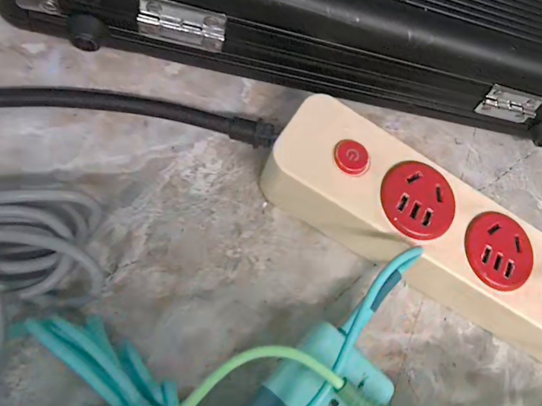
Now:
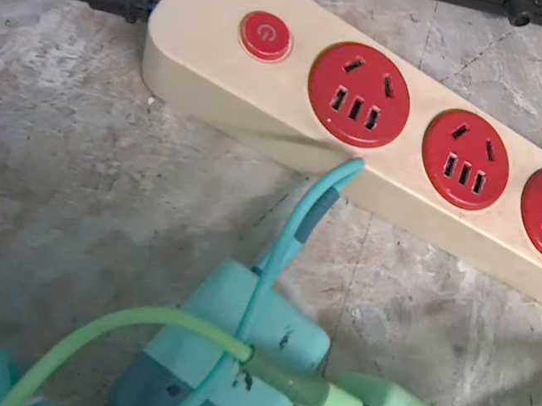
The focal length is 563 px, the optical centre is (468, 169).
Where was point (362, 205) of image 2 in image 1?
[416, 287]
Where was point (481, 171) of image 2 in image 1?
[511, 260]
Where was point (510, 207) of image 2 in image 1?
[535, 290]
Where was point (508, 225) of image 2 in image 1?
[533, 304]
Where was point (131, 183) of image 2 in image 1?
[249, 265]
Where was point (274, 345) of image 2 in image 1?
[356, 384]
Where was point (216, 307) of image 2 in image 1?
[313, 355]
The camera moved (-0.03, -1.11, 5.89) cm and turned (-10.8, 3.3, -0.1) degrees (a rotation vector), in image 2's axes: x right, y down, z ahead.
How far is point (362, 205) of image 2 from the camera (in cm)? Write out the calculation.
Same point in image 1: (416, 287)
Lens distortion: small, but non-square pixels can throw off triangulation
Depth by eye ≈ 21.3 cm
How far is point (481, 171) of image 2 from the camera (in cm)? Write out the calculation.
Same point in image 1: (511, 260)
Lens distortion: small, but non-square pixels can throw off triangulation
Depth by eye ≈ 21.1 cm
